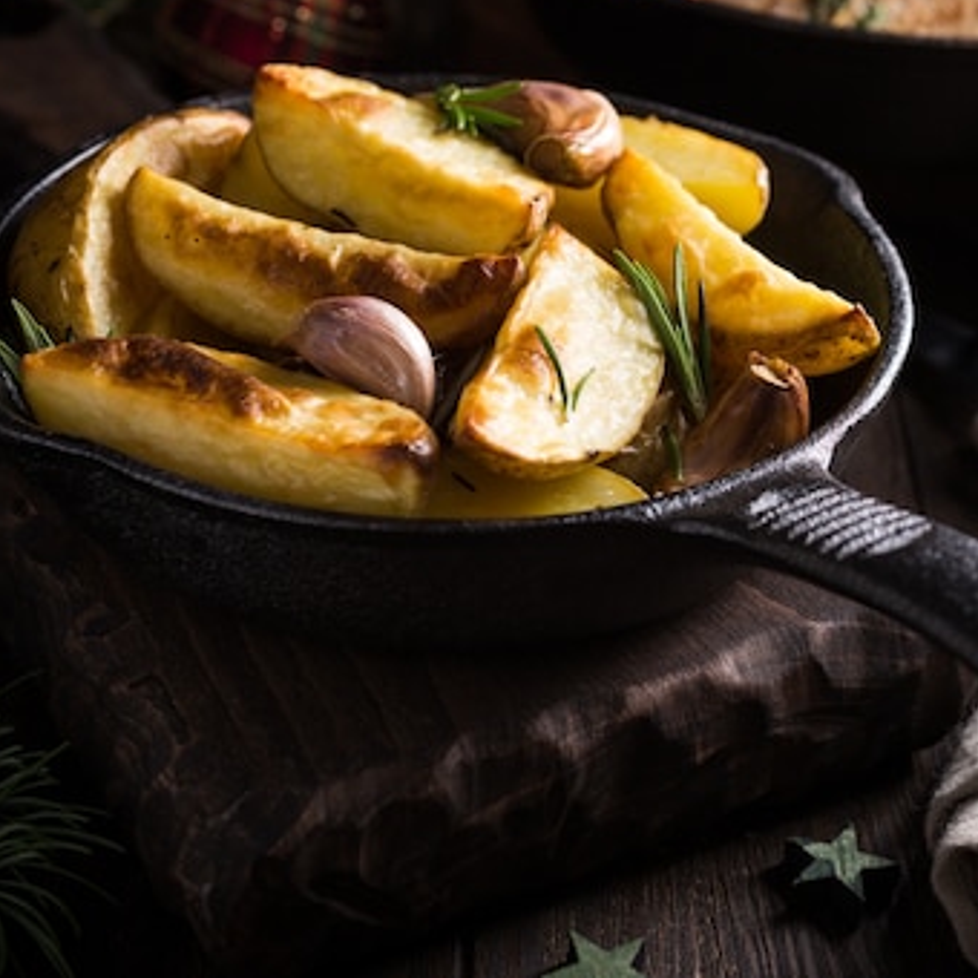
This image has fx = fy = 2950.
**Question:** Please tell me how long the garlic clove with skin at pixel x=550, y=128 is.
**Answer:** 4 cm

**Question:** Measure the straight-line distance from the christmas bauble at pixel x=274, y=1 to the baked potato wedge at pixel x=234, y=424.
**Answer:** 31 cm

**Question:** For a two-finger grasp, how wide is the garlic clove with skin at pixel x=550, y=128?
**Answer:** 2 cm

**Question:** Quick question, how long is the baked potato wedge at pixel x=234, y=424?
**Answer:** 7 cm

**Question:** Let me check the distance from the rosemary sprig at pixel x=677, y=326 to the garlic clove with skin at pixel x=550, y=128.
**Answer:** 5 cm

